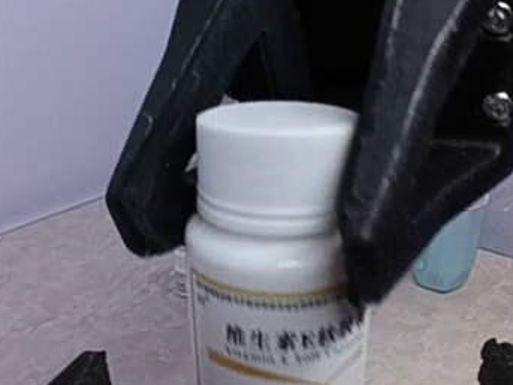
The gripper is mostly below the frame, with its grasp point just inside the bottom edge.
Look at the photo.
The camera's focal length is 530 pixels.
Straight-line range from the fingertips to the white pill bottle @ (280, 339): 2.5 cm.
